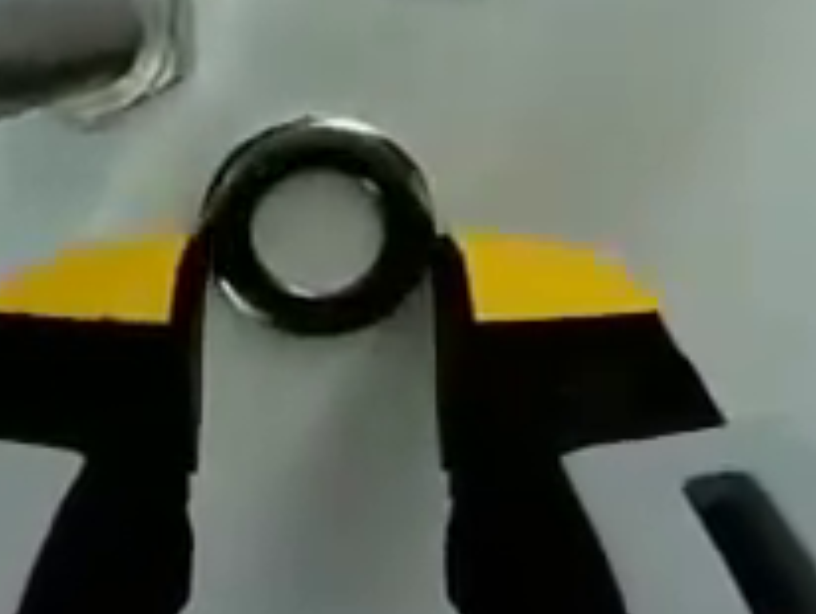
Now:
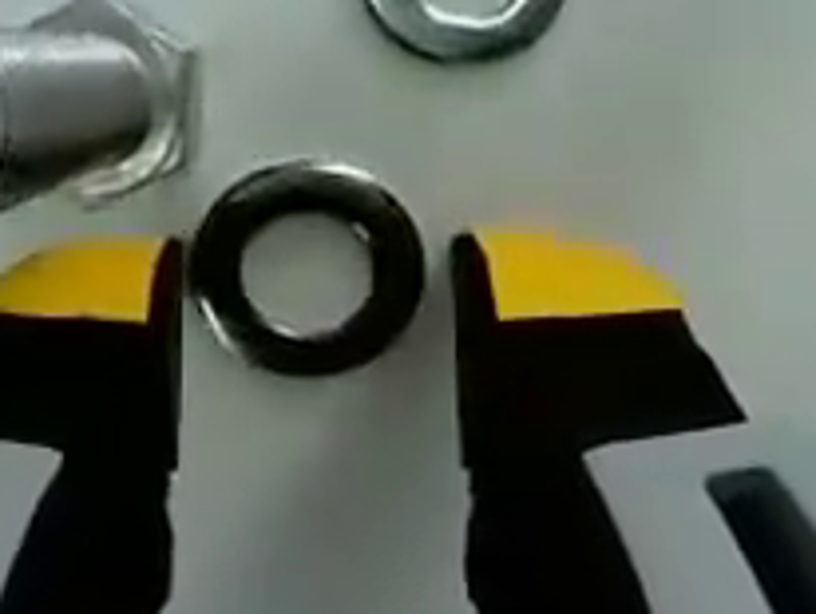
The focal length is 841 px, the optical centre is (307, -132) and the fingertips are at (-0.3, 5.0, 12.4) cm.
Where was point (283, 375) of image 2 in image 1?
[297, 336]
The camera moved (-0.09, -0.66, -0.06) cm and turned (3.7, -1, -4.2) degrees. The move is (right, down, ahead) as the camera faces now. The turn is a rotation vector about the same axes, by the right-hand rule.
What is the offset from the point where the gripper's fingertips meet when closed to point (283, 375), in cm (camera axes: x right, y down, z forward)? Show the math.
Match in image 1: (297, 336)
Lens distortion: too large to triangulate
Depth ≈ 11.7 cm
Right of the camera ≈ -0.4 cm
Down from the camera ≈ 8.1 cm
Offset = (right, down, depth) - fingertips = (-0.4, 8.1, 11.7) - (-0.3, 5.0, 12.4) = (-0.1, 3.1, -0.7) cm
Would the fingertips close on that exact spot? no
